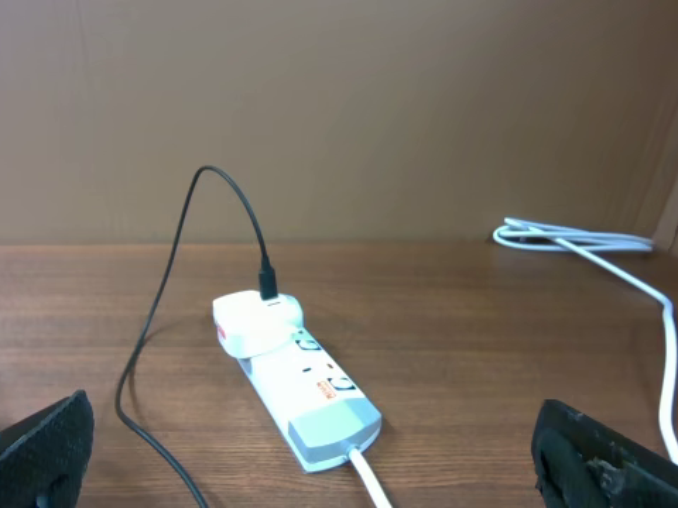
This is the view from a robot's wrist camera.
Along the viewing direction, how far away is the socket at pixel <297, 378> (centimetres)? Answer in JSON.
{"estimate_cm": 34.9}
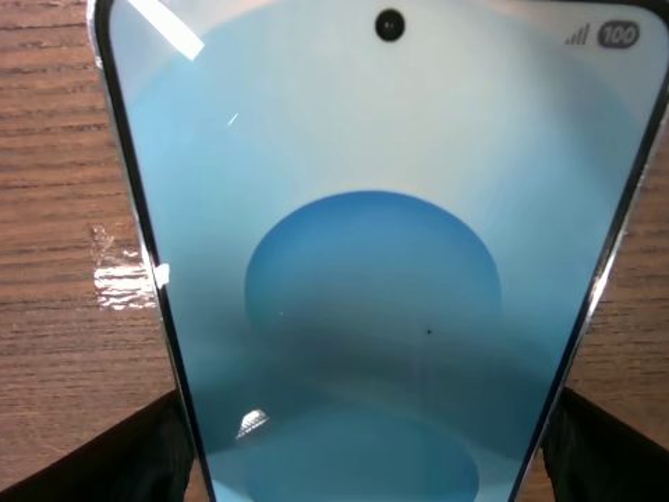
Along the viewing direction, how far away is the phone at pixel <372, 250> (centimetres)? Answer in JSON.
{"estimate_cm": 7.0}
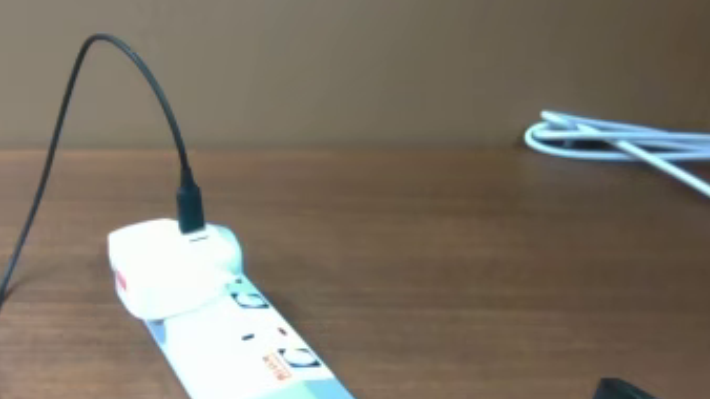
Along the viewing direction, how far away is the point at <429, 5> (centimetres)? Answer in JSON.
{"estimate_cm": 62.2}
